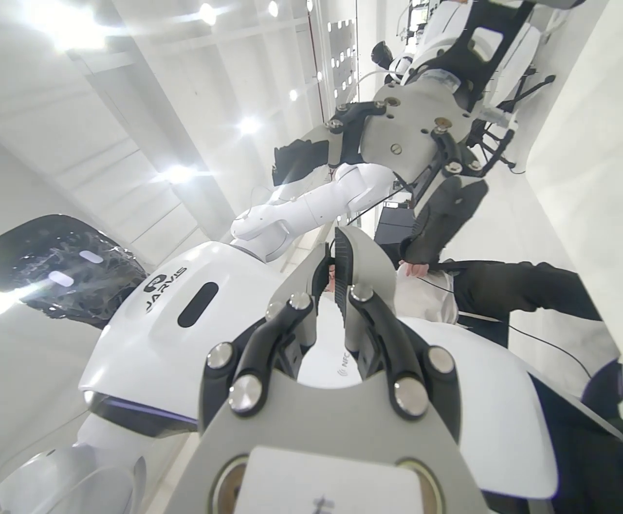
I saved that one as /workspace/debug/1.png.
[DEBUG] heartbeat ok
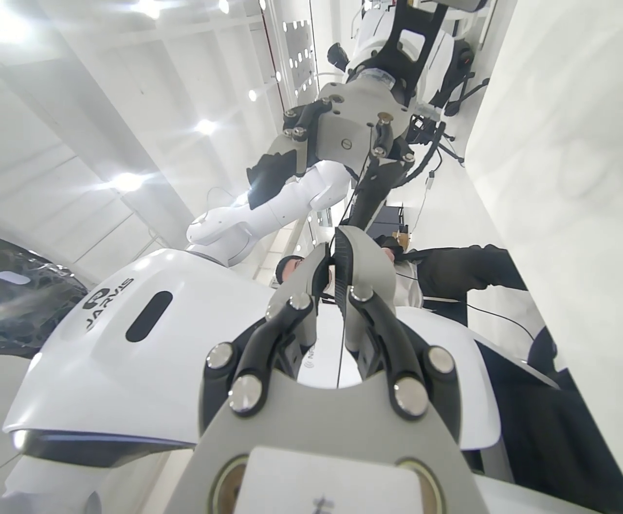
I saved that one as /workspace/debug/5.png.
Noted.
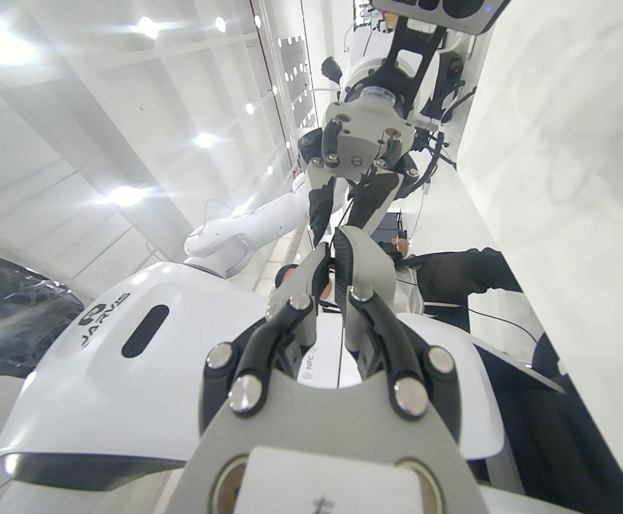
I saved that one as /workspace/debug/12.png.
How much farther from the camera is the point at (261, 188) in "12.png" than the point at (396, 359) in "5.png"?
5.51 meters
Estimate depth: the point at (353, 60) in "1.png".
5.23 meters
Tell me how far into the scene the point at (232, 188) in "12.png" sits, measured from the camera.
4.88 meters
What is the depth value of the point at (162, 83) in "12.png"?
3.59 meters
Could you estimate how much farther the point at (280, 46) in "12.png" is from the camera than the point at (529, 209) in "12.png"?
4.79 meters
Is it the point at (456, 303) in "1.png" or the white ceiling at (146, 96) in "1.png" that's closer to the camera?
the point at (456, 303) in "1.png"
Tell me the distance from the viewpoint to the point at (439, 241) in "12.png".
2.61 meters
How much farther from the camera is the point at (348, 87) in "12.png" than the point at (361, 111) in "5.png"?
0.05 meters
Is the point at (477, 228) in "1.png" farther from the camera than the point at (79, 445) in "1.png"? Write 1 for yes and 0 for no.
1
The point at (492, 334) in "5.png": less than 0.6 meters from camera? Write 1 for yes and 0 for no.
0
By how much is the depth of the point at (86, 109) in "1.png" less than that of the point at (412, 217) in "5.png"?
1.65 meters
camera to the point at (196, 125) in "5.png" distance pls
4.06 meters
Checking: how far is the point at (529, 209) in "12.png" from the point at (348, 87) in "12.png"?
0.24 meters
